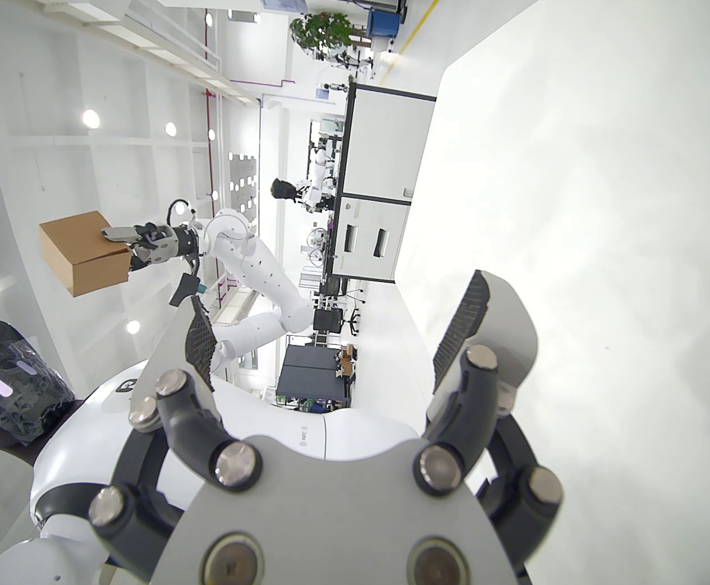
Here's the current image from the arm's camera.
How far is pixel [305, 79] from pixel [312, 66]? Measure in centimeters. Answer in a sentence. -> It comes to 32 centimetres.
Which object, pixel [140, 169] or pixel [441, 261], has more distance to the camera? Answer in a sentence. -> The more distant is pixel [140, 169].
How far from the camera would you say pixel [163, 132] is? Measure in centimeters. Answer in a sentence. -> The depth is 455 centimetres.
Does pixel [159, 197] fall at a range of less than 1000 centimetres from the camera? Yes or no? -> Yes
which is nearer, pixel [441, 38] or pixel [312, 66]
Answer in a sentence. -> Pixel [441, 38] is nearer the lens.
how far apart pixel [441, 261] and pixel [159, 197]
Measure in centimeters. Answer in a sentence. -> My estimate is 585 centimetres.
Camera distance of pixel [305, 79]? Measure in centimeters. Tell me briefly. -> Maybe 585 centimetres.
